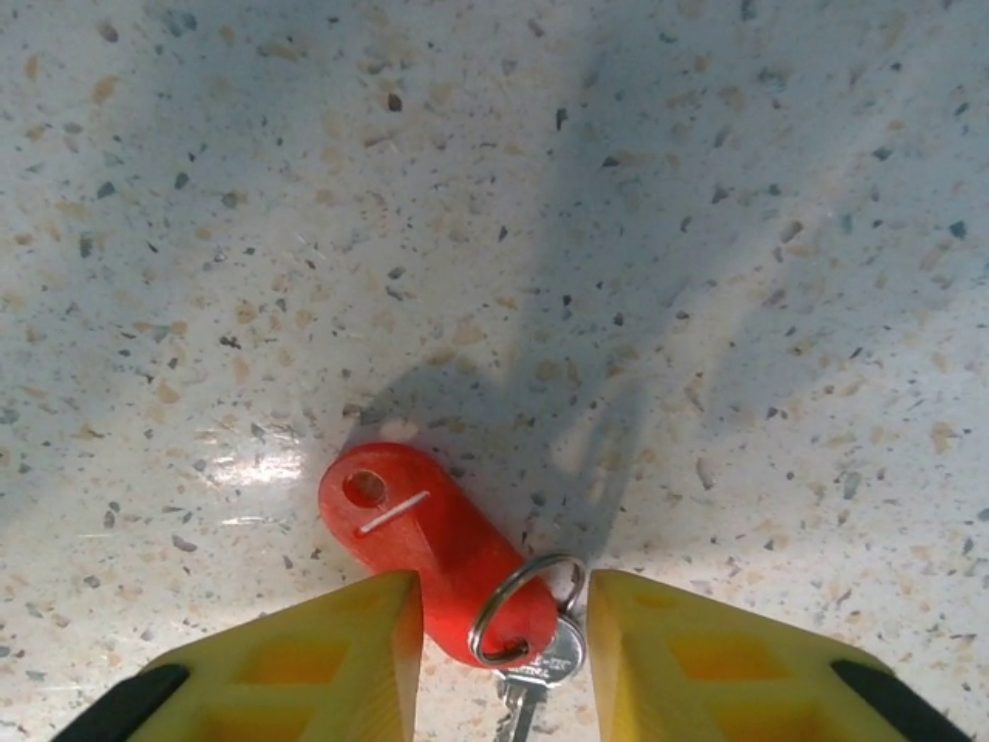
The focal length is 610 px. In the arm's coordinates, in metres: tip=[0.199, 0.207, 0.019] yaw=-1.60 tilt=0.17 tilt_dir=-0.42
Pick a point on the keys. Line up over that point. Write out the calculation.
Keys: at (438, 544)
Going straight down, the gripper lands at: (503, 583)
Gap right in the picture ~ -0.010 m
Gap up in the picture ~ 0.007 m
Picture right, in the arm's axes = (cos(yaw), sin(yaw)) = (cos(-1.60), sin(-1.60)) = (-0.029, -1.000)
Picture up, in the arm's axes = (-sin(yaw), cos(yaw)) = (1.000, -0.029)
Move = gap right * picture right + gap up * picture up = -0.010 * (-0.029, -1.000) + 0.007 * (1.000, -0.029) = (0.007, 0.010) m
New position = tip + move = (0.199, 0.207) + (0.007, 0.010) = (0.206, 0.217) m
Distance to move = sqrt(0.007**2 + 0.010**2) = 0.012 m
Already lined up (within 0.02 m)? 0.012 < 0.02, so yes
